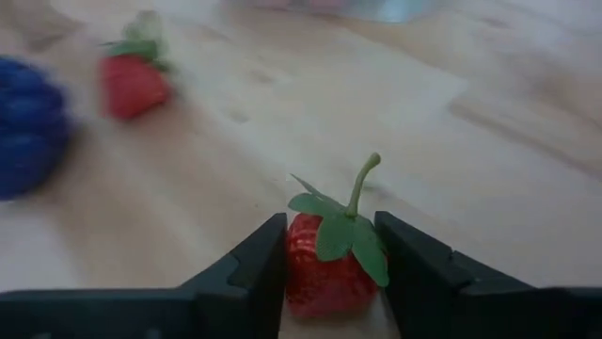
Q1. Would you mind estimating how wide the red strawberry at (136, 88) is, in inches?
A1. about 1.1in

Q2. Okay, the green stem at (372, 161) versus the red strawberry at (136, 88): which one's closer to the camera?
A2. the green stem

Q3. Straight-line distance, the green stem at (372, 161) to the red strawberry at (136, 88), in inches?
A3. about 4.6in

